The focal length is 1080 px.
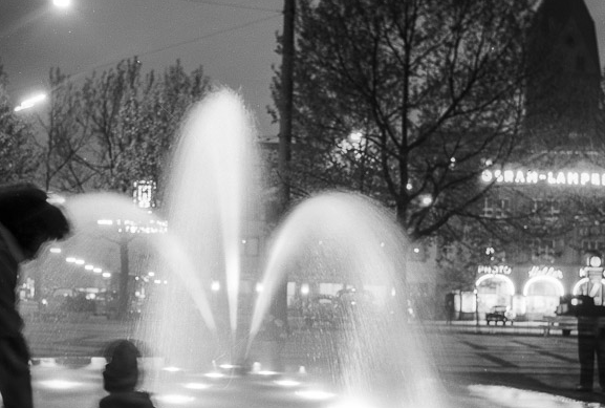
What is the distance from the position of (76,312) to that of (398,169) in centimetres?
2958

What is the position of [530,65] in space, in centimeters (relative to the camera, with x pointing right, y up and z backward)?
(648, 394, -3095)

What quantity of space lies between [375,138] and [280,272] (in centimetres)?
688

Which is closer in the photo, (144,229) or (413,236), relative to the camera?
(413,236)

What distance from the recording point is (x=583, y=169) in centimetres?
6795

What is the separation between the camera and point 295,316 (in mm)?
58885

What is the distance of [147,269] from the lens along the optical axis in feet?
186

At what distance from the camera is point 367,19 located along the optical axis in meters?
31.1

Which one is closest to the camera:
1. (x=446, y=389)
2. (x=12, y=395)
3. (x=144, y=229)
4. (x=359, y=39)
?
(x=12, y=395)

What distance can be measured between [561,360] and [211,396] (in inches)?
656

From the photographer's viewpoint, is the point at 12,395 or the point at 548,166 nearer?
the point at 12,395

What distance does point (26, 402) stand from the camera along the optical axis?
3081 mm

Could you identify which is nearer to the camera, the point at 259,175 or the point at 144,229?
the point at 259,175

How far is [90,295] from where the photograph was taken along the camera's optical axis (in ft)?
200

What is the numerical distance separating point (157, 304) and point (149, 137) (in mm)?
10638

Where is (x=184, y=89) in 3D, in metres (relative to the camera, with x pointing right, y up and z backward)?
(-6.04, 5.83, -54.97)

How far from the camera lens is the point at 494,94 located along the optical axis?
102 ft

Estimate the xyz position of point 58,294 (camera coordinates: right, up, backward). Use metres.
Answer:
(-14.96, -5.52, -65.48)

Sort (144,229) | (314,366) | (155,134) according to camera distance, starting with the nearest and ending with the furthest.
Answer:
(314,366) < (144,229) < (155,134)

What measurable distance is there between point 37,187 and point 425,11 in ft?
93.2

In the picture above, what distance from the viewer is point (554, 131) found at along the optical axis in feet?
104

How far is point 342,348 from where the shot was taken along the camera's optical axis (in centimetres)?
3125

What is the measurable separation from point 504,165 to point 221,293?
926cm
